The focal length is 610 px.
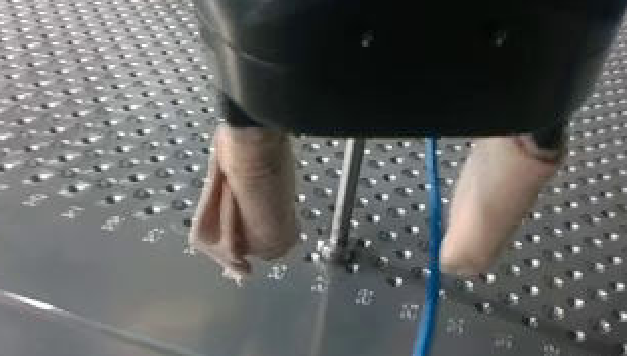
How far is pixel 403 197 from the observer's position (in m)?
0.325

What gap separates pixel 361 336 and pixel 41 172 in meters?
0.180

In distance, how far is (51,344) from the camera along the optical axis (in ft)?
0.742

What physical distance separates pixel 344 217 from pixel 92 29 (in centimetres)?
28.6

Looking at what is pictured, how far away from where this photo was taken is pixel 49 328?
0.762ft

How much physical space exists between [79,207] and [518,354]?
206 mm

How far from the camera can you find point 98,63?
41.5cm

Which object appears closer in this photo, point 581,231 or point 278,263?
point 278,263

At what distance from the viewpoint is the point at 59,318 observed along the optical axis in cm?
23.7

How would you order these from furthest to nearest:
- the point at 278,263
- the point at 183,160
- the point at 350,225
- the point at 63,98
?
the point at 63,98, the point at 183,160, the point at 350,225, the point at 278,263

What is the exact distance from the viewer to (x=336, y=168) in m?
0.342

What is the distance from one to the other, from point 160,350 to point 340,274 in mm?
84

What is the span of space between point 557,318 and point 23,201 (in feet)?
0.811

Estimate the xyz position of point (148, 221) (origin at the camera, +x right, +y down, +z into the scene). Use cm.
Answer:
(-7.6, 2.0, 28.9)

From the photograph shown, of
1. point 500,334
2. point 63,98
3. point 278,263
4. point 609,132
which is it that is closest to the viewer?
point 500,334

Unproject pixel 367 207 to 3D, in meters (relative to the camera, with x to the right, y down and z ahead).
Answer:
(0.028, 0.015, 0.315)

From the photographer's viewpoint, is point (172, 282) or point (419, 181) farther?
point (419, 181)

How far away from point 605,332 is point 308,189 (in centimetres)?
15.6

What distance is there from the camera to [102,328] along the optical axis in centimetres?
23.5

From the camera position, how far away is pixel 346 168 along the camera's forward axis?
257 millimetres

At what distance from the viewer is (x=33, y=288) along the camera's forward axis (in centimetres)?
24.8

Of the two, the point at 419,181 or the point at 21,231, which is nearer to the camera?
the point at 21,231

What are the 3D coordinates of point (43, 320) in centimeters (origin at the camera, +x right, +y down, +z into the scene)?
(-10.1, 5.4, 23.5)
